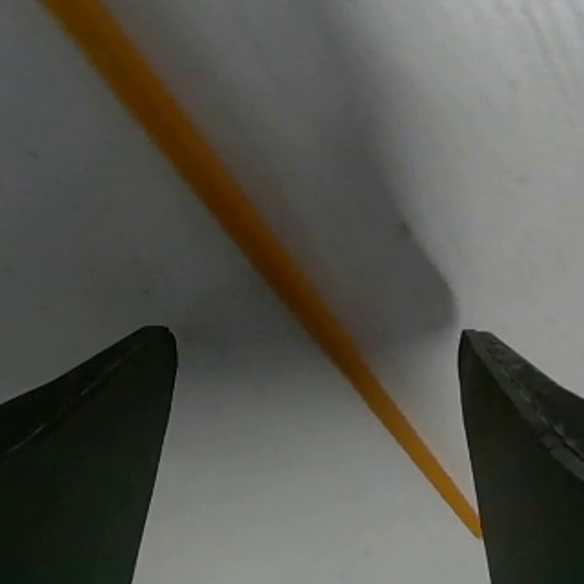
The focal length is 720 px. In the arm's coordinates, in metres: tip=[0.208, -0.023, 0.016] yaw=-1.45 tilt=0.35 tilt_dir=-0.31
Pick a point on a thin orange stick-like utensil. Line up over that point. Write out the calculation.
Thin orange stick-like utensil: at (210, 186)
Spot straight below the gripper: (309, 323)
Error right in the image ≈ -0.018 m
Error up in the image ≈ 0.034 m
Image right, in the arm's axes = (cos(yaw), sin(yaw)) = (cos(-1.45), sin(-1.45)) = (0.121, -0.993)
Image up, in the arm's axes = (-sin(yaw), cos(yaw)) = (0.993, 0.121)
Move = error right · image right + error up · image up = -0.018 · (0.121, -0.993) + 0.034 · (0.993, 0.121) = (0.032, 0.022) m
New position = tip + move = (0.208, -0.023) + (0.032, 0.022) = (0.240, -0.001) m
Length of the move = √(0.032² + 0.022²) = 0.039 m
Already lined up (within 0.02 m)? 0.039 ≥ 0.02, so no
